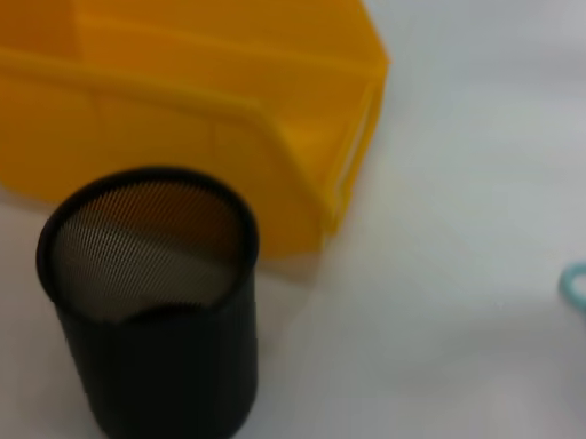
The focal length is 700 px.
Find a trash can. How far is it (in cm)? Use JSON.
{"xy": [147, 254], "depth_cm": 32.7}
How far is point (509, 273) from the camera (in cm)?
37.7
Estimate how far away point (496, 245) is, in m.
0.391
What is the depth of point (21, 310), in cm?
36.7
